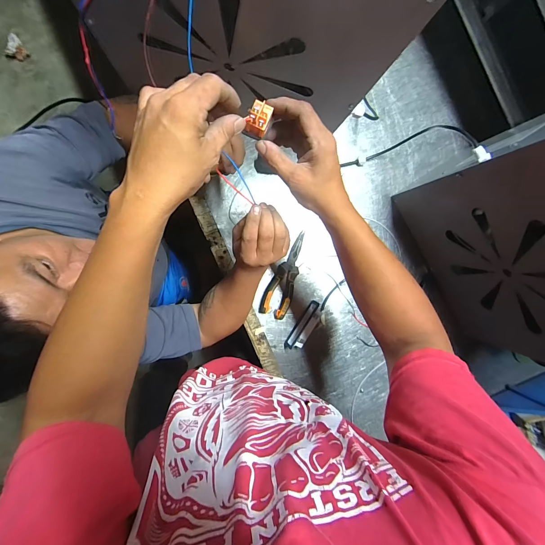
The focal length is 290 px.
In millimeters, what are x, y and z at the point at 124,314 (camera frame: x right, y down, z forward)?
(-137, 39, 268)

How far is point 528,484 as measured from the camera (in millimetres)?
216

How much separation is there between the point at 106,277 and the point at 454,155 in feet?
2.666

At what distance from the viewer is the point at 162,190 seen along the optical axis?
0.849ft

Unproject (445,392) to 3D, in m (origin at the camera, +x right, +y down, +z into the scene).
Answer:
(0.180, 0.125, 0.301)

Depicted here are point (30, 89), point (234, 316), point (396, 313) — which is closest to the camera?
point (396, 313)

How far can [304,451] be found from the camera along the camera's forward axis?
0.303 m

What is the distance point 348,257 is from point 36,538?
1.246 feet

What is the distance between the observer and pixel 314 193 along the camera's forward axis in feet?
1.132

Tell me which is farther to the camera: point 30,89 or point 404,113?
point 30,89

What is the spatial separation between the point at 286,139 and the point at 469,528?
41.1 cm

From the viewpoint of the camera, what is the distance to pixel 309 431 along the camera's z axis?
1.126 feet

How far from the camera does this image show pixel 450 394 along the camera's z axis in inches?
11.77

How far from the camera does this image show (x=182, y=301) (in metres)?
1.012

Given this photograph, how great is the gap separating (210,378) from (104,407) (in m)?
0.309

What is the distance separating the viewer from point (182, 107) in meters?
0.244

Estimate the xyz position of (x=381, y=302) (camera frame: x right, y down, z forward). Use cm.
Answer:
(14.7, 4.0, 38.8)

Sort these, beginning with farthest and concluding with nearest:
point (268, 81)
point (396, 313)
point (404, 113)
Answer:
1. point (404, 113)
2. point (268, 81)
3. point (396, 313)

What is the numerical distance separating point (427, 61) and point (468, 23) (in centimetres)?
10.8

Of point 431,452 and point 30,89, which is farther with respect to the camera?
point 30,89

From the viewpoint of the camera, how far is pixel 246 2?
0.389 metres

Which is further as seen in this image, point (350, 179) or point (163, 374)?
point (163, 374)

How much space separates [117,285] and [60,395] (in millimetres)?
104
